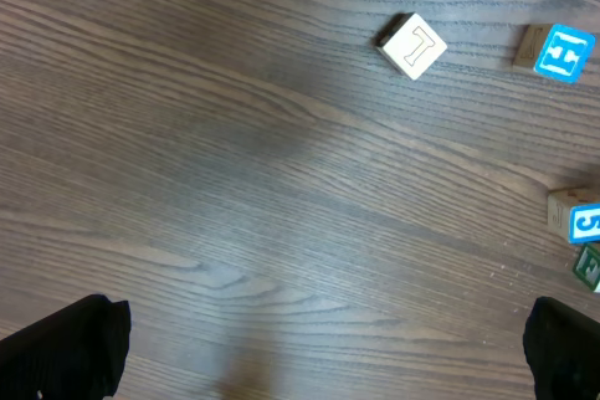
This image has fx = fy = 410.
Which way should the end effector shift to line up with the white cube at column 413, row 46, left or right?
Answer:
Right
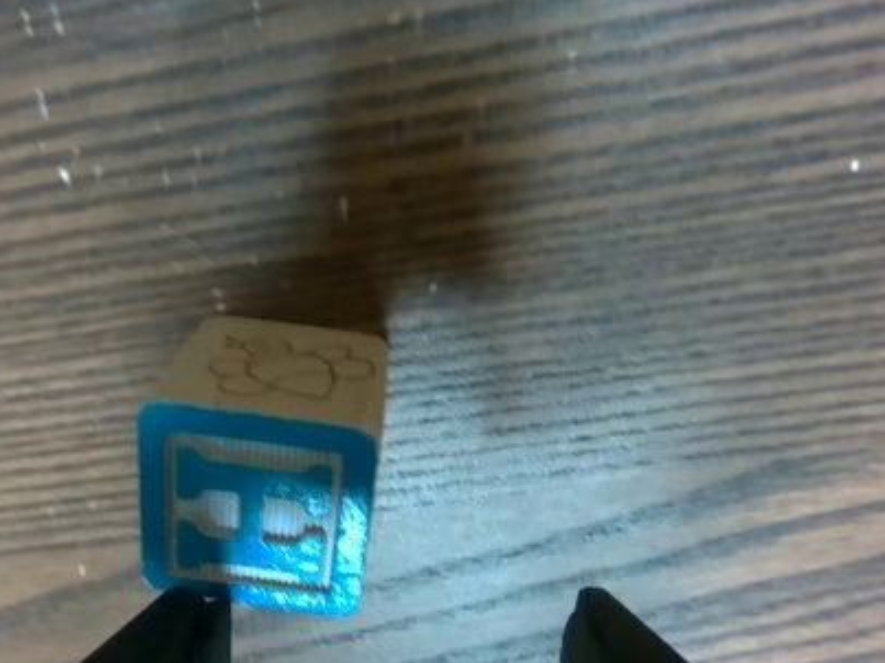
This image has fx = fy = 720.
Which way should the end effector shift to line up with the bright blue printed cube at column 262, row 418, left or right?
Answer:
Left
